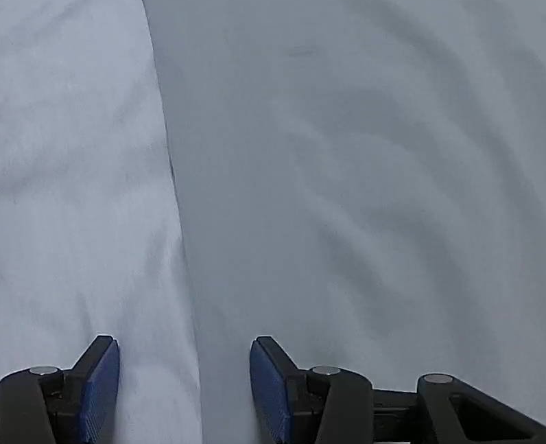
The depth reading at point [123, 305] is sixteen centimetres.
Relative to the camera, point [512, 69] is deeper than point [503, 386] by six centimetres.
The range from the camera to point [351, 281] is eighteen centimetres.
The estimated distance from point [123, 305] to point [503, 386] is fourteen centimetres.
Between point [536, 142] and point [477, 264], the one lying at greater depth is point [536, 142].
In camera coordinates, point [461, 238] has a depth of nineteen centimetres.
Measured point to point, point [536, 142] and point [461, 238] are seven centimetres apart.
